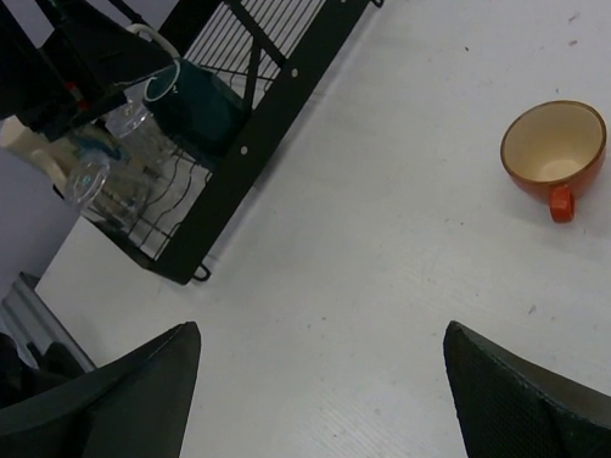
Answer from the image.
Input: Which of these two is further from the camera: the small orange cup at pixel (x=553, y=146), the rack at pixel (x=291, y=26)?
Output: The rack is further away.
